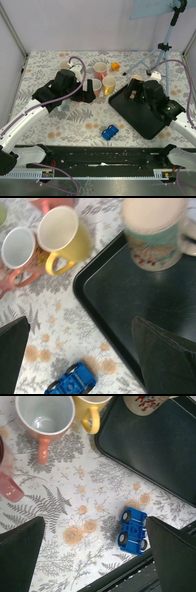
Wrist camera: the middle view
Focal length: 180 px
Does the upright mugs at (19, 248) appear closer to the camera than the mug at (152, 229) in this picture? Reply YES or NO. NO
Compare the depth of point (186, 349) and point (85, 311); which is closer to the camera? point (186, 349)
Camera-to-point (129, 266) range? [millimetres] 360
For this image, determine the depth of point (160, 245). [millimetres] 243
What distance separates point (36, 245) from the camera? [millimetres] 317
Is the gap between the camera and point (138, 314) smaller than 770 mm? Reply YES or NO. YES
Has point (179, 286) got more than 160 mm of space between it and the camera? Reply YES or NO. YES
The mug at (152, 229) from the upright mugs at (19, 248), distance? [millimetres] 268
